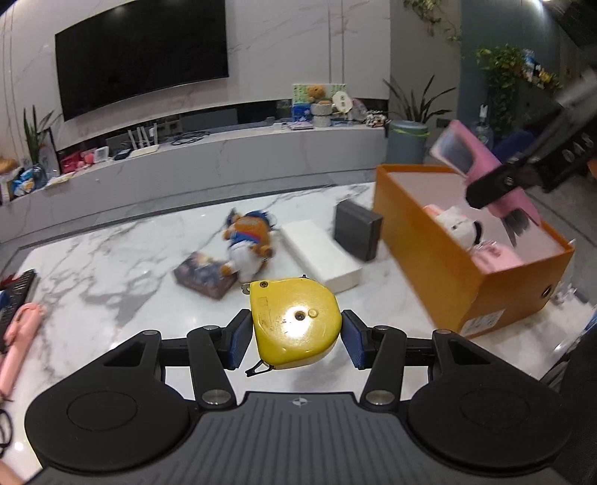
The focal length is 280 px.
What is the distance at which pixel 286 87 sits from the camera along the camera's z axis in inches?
59.22

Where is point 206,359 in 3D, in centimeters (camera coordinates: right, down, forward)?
(-2.9, 3.4, 7.7)

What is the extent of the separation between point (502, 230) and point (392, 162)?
1.11m

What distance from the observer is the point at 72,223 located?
4.322 ft

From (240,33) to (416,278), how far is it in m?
1.65

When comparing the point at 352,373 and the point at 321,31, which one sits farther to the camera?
the point at 321,31

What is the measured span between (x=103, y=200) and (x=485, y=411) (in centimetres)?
184.7

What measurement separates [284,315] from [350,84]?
183.9 cm

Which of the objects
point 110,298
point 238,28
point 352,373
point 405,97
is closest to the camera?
point 352,373

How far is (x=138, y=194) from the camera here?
141.7 cm

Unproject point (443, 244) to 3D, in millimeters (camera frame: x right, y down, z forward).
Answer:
(149, -3, 267)

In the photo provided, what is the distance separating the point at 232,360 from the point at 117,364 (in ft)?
0.14

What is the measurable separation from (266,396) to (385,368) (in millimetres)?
36

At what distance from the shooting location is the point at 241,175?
1.54m

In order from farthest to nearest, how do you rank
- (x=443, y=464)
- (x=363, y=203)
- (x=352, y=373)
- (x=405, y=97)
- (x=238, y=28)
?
1. (x=405, y=97)
2. (x=238, y=28)
3. (x=363, y=203)
4. (x=352, y=373)
5. (x=443, y=464)

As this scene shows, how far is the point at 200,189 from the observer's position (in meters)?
1.52

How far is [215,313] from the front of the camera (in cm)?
32.3

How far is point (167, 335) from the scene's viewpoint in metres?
0.29

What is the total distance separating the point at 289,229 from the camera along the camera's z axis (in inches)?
16.56

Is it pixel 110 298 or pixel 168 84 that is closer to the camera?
pixel 110 298

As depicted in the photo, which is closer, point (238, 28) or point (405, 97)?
point (238, 28)

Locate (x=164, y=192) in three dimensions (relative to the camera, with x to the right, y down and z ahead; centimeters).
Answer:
(-80.7, -32.4, 146.1)

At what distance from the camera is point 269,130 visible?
1515 mm
